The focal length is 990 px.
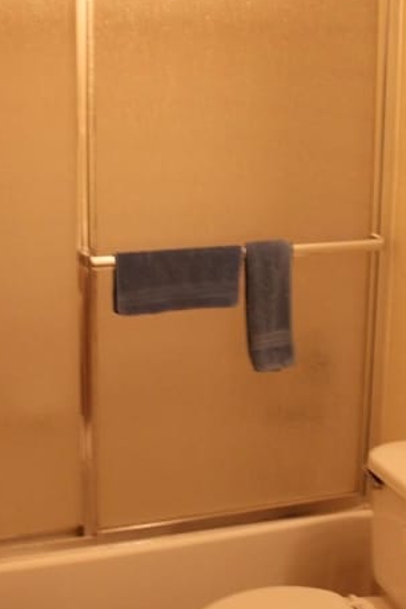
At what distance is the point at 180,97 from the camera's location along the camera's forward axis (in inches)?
85.9

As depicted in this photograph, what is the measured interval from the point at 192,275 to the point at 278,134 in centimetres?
39

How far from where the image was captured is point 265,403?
245 cm

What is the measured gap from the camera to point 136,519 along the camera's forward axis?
240cm

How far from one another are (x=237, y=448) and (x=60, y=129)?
895 mm

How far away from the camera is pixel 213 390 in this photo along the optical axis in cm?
240

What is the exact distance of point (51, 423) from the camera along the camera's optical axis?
2.29m

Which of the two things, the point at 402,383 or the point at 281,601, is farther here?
the point at 402,383

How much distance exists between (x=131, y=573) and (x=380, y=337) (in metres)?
0.83

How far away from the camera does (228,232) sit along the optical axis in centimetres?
228

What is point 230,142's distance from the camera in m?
2.25

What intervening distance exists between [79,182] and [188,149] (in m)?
0.26

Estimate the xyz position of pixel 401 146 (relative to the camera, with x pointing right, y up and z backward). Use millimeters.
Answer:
(473, 376, -2344)

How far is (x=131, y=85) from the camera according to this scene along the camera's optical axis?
7.02 ft

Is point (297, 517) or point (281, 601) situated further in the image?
point (297, 517)

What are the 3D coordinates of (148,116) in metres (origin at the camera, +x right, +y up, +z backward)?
(-0.12, 0.42, -2.17)

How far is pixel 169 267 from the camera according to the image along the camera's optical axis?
2222 millimetres

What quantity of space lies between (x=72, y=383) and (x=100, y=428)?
13 centimetres

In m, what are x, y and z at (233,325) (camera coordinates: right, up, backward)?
(0.07, -0.05, -2.36)

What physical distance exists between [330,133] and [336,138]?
19 millimetres
